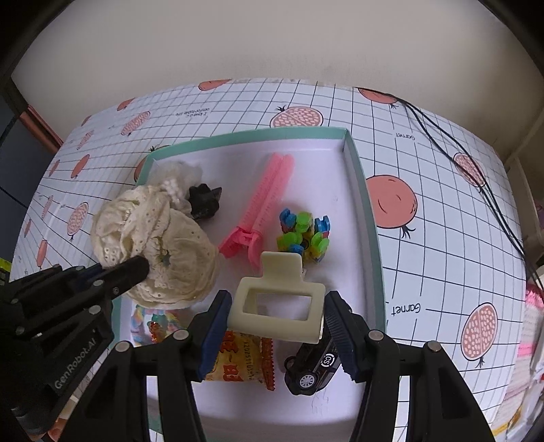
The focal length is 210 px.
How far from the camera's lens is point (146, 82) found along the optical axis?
1.086ft

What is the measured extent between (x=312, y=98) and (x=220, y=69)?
0.720 feet

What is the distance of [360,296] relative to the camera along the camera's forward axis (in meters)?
0.155

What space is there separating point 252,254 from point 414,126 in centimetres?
28.0

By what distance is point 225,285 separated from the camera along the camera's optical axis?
0.555 feet

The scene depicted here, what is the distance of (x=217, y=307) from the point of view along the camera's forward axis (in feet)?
0.318

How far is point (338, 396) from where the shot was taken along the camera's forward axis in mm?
127

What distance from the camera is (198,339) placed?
0.074m

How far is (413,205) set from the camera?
0.176 m

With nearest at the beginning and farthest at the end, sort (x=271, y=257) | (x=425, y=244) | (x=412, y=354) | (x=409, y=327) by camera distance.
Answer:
(x=412, y=354) → (x=271, y=257) → (x=409, y=327) → (x=425, y=244)

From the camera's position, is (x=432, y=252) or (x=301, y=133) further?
(x=301, y=133)

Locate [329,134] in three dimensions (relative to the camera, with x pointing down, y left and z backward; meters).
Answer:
(-0.108, -0.056, -0.191)

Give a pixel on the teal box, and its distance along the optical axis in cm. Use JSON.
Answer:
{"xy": [370, 217], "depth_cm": 15.0}

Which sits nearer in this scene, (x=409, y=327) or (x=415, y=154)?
(x=409, y=327)

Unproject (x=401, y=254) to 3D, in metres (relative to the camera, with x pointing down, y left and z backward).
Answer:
(0.013, -0.113, -0.162)

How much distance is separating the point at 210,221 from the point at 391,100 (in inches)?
12.62

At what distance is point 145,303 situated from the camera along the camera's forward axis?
13.0 centimetres

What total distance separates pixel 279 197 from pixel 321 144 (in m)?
0.085
